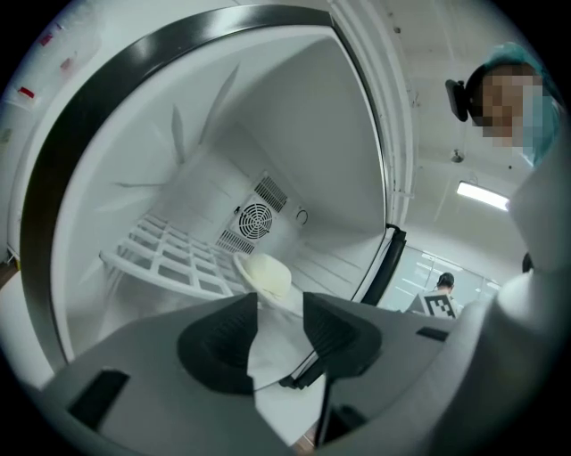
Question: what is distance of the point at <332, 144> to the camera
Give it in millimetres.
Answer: 167 mm

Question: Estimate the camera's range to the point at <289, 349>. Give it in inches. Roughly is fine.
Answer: 10 in

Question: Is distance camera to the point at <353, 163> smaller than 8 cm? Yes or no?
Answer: no

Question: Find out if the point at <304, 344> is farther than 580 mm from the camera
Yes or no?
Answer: no

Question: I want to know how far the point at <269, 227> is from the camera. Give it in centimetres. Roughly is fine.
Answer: 32 cm

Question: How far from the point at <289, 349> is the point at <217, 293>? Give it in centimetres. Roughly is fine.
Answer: 29 cm

